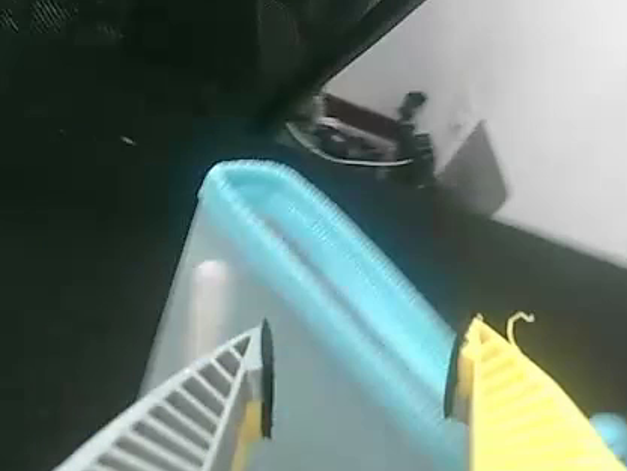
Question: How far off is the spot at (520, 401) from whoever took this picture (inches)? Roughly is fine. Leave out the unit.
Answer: 4

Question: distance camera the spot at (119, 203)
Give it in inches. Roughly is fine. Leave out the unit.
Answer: 19

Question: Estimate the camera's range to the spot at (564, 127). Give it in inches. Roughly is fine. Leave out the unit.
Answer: 47

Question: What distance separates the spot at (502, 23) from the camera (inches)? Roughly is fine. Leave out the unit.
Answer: 55

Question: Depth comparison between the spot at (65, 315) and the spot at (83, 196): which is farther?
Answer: spot at (83, 196)

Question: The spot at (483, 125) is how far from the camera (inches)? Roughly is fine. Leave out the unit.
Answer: 55

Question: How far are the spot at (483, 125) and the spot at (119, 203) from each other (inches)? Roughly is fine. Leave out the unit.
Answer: 42

